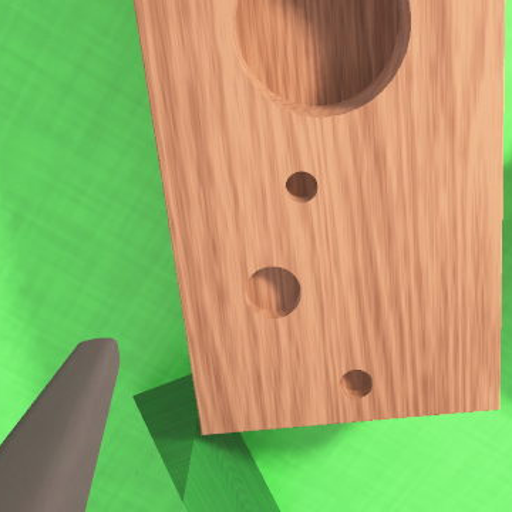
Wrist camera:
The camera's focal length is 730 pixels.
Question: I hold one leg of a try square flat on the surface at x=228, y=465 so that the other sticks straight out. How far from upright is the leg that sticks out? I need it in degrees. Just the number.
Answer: 90

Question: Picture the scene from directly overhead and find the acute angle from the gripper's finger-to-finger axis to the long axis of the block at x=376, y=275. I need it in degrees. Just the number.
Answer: 86

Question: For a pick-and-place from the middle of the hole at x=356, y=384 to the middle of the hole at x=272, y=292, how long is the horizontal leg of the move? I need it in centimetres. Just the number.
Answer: 4

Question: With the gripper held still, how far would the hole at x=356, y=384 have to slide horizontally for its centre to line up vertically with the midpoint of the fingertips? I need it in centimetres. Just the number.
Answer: 6

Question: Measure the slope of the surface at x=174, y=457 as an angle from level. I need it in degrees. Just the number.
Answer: 90

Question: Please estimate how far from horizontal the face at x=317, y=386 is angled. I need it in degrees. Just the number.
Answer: 0

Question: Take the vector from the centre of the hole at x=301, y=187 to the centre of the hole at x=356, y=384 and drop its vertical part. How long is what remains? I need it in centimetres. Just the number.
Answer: 7

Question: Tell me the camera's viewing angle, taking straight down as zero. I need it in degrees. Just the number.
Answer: 21

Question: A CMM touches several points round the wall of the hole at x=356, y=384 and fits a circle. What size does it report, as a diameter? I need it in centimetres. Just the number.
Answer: 1

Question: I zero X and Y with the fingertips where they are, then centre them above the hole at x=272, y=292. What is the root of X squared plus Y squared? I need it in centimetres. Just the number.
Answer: 3

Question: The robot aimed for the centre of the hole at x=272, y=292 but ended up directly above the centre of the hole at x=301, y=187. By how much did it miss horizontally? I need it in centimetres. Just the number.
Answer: 3

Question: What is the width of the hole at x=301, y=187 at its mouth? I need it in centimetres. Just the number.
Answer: 1

